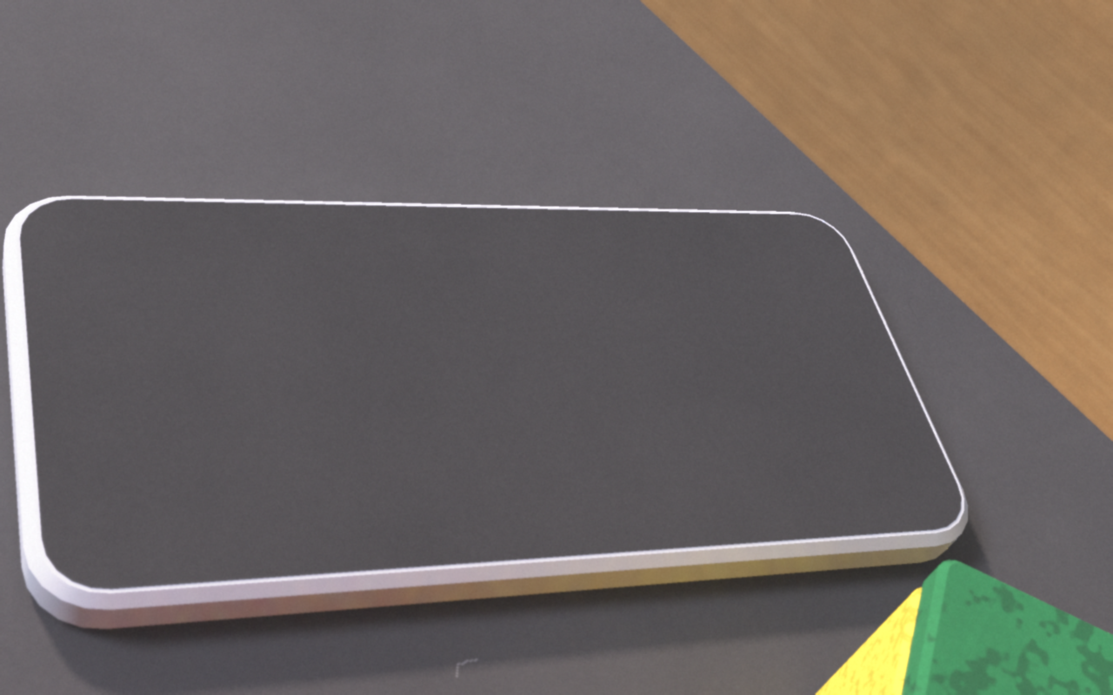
What is the depth value of the point at (57, 373)?
Options: 0.118 m | 0.210 m
0.210 m
What's the as-the-crow-flies distance from the phone at (447, 405) to the point at (375, 389), in m?
0.011 m.
What is the distance between the camera and the phone at (447, 405)?
Options: 0.111 m | 0.054 m | 0.226 m
0.226 m
Find the depth of the point at (796, 546).
Options: 0.375 m | 0.231 m
0.231 m
The point at (375, 389) — depth?
Options: 0.329 m | 0.224 m
0.224 m
Is the point at (210, 526) nearer the camera than the point at (896, 599), or is it the reverse?
Options: the point at (210, 526) | the point at (896, 599)
the point at (210, 526)
At what distance from the camera does the point at (124, 683) appear?
Options: 0.625 m | 0.109 m | 0.195 m | 0.349 m
0.195 m
